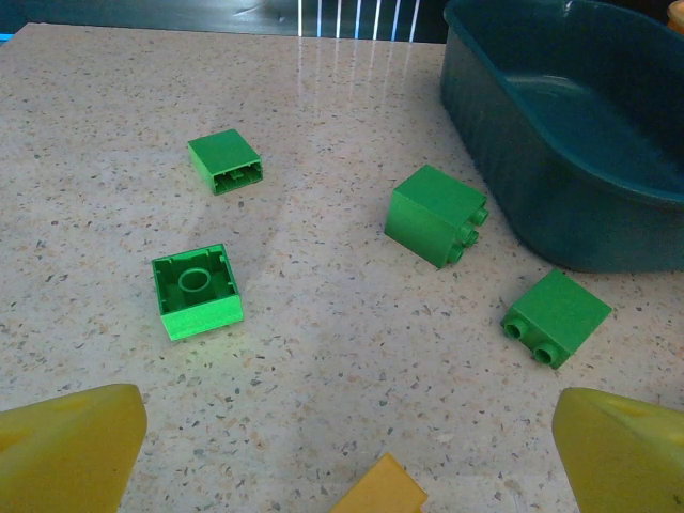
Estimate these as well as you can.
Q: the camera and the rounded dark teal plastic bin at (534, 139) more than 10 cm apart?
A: Yep
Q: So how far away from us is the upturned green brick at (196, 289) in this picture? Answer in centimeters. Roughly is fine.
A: 18 cm
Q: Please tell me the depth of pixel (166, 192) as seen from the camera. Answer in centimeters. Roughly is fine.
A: 24 cm
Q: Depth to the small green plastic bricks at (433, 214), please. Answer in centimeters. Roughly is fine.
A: 20 cm
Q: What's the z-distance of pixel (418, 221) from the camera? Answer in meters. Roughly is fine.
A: 0.21 m
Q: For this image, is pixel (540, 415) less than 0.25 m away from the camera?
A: Yep
